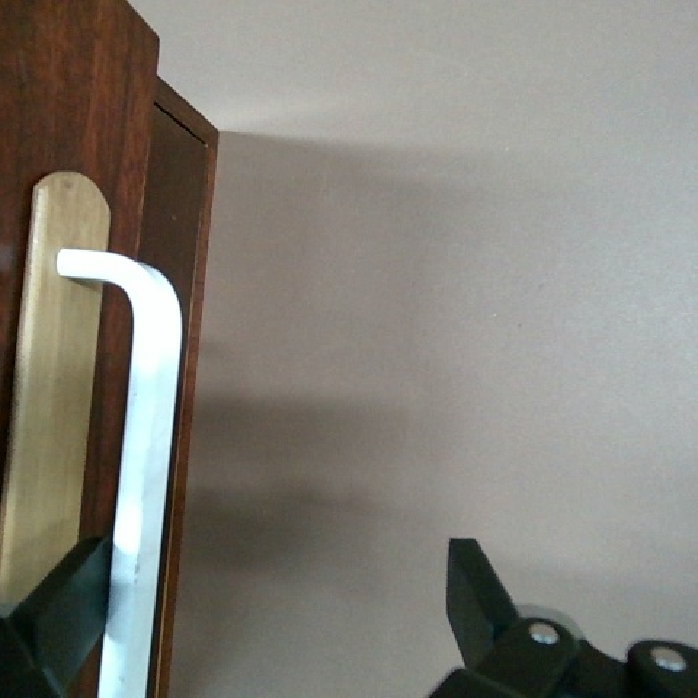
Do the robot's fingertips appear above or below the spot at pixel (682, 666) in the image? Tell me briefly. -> The robot's fingertips appear above the spot at pixel (682, 666) in the image.
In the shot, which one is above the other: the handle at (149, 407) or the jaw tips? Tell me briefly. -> The handle at (149, 407) appears above the jaw tips in the shot.
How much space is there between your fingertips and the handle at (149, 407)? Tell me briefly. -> From the fingertips, the distance to the handle at (149, 407) comes to 0.066 metres.
